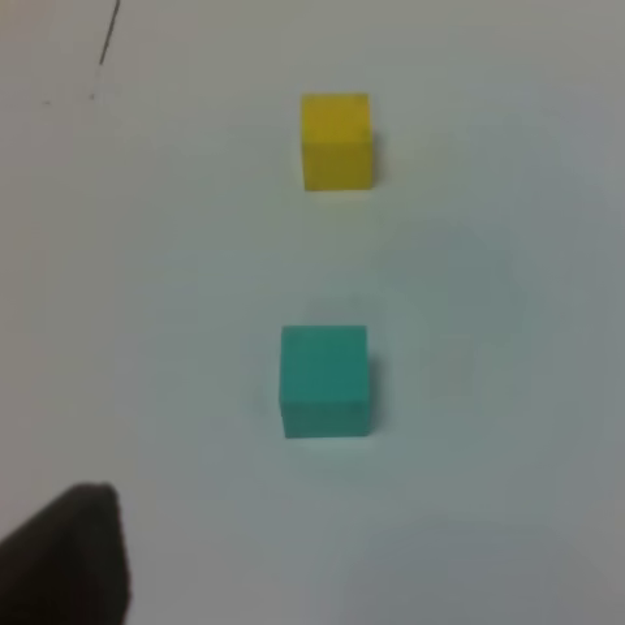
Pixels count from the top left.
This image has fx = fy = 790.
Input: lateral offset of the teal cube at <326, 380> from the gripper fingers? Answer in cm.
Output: About 1.4 cm to the left, I think.
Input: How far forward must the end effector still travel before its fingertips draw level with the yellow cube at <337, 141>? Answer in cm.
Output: 34.9 cm in the pointing direction.
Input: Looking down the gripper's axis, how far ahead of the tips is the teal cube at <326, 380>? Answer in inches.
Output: Looks like 8.6 in.
